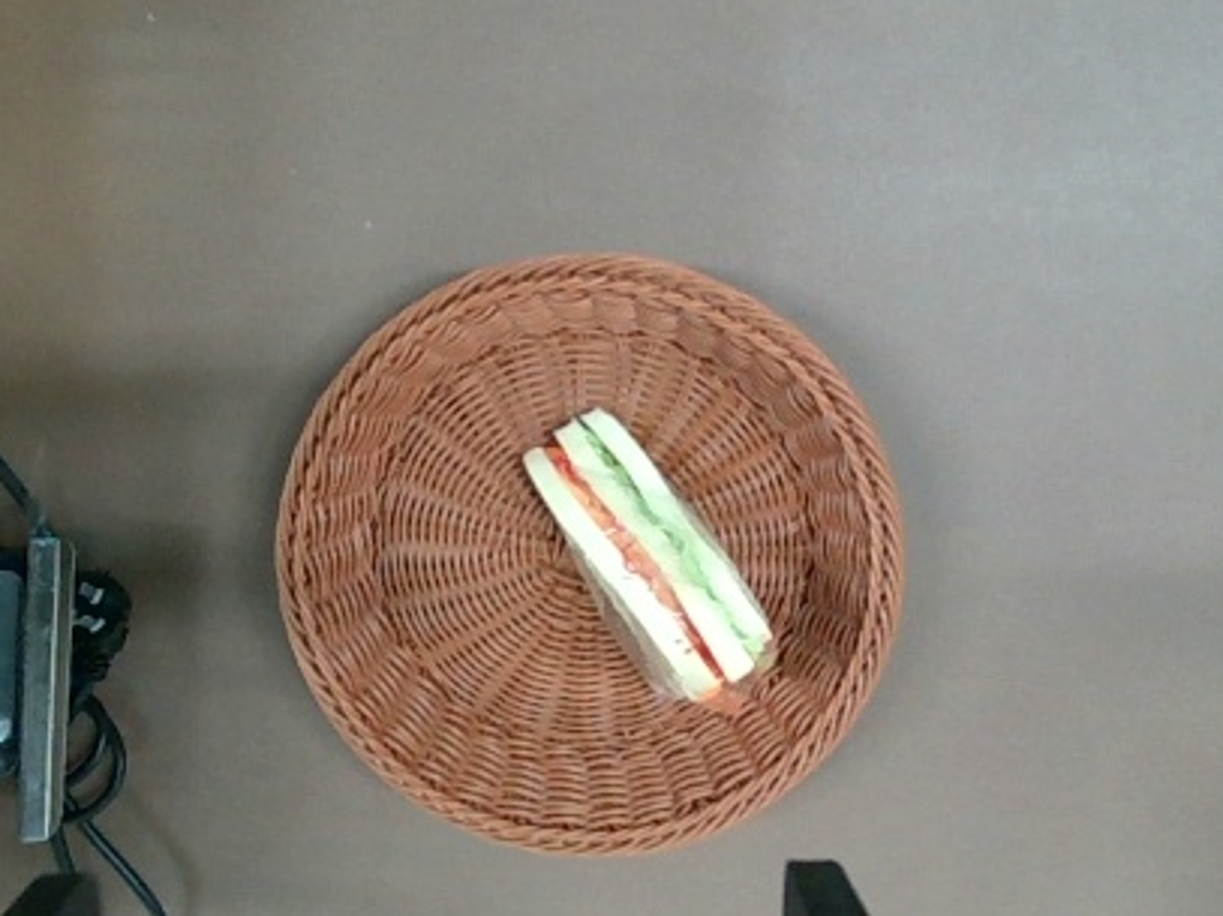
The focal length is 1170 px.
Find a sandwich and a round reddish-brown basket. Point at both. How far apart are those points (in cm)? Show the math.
Sandwich: pixel (656, 557), depth ≈ 50.2 cm
Round reddish-brown basket: pixel (413, 653), depth ≈ 59.7 cm
Difference across the image ≈ 13.2 cm
Depth difference = 59.7 - 50.2 = 9.5 cm
Straight-line distance = √(difference across the image² + depth difference²) = √(13.2² + 9.5²) = 16.3 cm
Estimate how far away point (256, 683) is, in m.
0.620
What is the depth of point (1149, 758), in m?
0.616
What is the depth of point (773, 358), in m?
0.521
